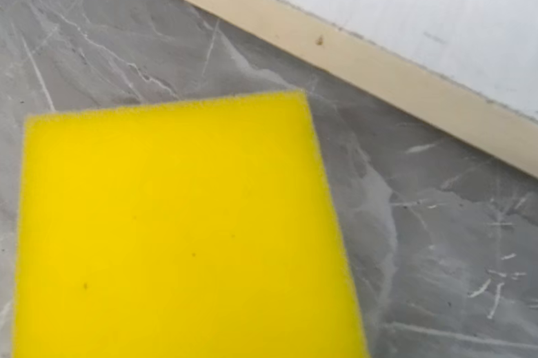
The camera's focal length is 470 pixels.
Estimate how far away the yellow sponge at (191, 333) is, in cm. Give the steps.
Actual size ≈ 6.8 cm
Edges: (13, 351), (358, 317)
Size in the image = √((358 - 13)² + (351 - 317)²) = 347 px
Distance = focal length × actual size / size in the image = 470 × 6.8 / 347 = 9.2 cm
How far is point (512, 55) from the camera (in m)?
0.112
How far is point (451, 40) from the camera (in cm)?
11.4
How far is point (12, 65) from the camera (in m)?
0.190
